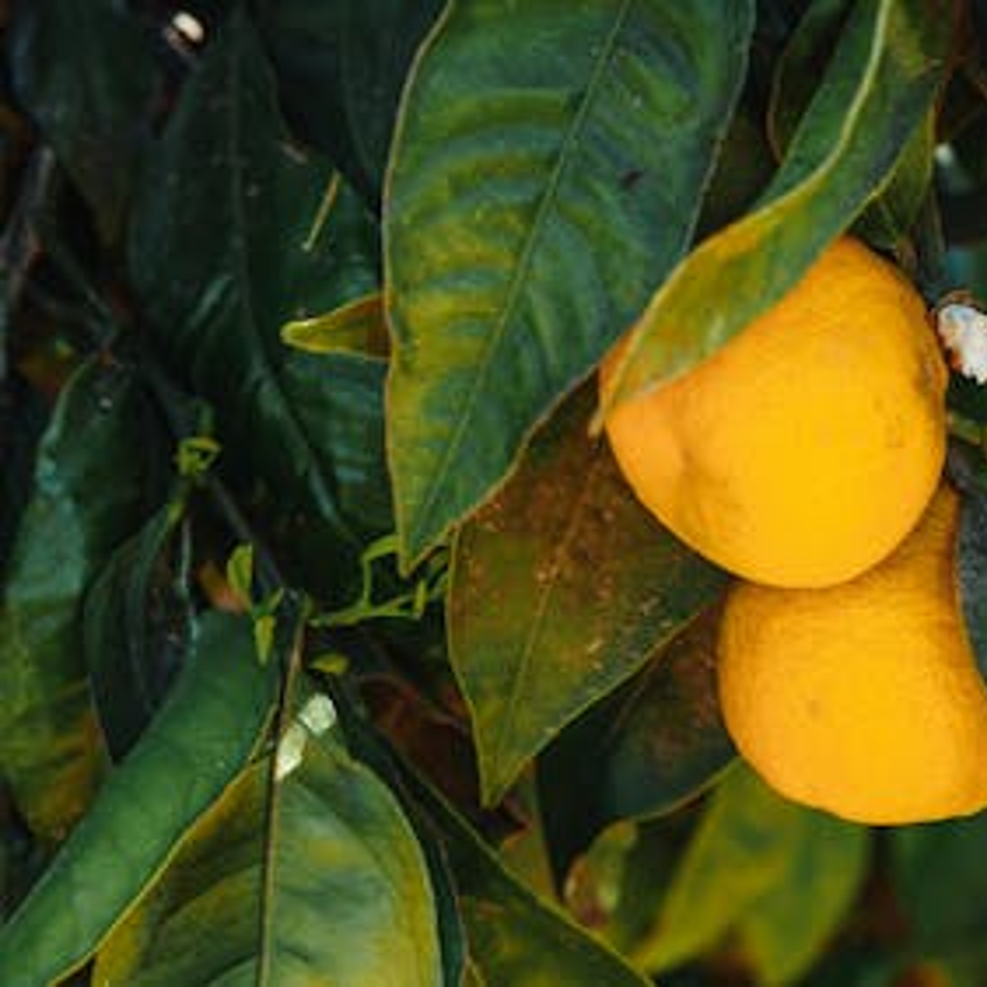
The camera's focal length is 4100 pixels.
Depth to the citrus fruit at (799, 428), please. 0.782 m
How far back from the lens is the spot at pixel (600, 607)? 0.851 m
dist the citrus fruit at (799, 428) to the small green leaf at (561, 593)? 0.089 m
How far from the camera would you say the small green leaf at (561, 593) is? 0.847 m
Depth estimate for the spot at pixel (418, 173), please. 0.780 m
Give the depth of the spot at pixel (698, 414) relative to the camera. 0.782 m
